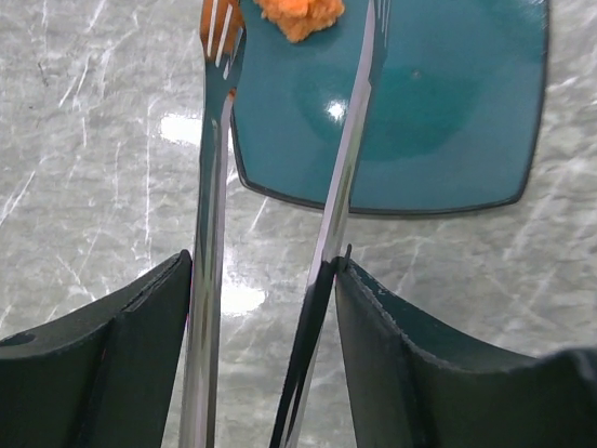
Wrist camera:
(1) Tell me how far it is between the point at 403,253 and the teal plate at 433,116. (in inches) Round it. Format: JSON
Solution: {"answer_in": 3}
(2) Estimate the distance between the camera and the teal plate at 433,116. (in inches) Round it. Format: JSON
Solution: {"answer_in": 10}
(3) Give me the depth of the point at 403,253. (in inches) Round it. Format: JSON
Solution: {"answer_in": 11}
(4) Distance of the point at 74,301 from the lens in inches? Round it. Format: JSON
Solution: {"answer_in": 12}
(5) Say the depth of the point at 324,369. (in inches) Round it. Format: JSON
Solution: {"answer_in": 11}
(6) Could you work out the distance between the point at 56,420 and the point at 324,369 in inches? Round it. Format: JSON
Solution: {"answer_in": 9}
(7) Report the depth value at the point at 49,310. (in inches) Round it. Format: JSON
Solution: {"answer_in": 12}
